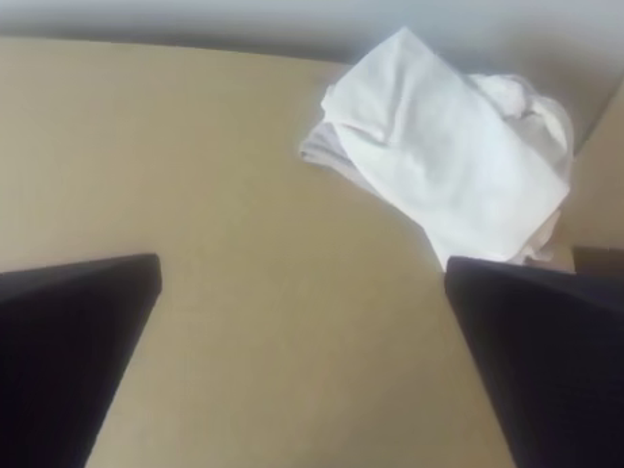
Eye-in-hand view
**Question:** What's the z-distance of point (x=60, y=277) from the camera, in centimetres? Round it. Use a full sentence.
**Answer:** Seen from the camera, point (x=60, y=277) lies at a depth of 7 cm.

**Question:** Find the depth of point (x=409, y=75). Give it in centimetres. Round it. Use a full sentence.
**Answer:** Along the camera's viewing axis, point (x=409, y=75) is 48 cm out.

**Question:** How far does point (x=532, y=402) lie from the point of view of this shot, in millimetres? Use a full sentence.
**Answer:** In camera coordinates, point (x=532, y=402) has a depth of 75 mm.

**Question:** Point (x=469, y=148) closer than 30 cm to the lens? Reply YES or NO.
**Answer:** NO

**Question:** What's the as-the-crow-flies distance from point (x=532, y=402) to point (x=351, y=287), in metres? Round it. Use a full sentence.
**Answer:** The Euclidean distance from point (x=532, y=402) to point (x=351, y=287) measures 0.37 m.

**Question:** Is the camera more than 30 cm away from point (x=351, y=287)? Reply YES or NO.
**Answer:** YES

